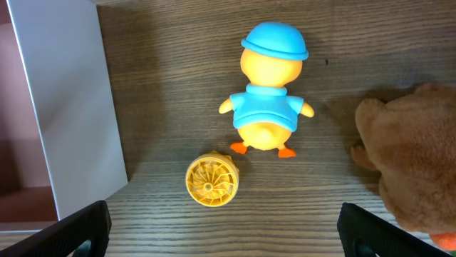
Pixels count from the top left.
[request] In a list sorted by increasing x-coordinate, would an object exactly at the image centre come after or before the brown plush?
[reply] before
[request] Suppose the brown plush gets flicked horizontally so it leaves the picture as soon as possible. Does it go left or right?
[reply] right
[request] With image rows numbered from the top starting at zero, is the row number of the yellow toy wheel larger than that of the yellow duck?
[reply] yes
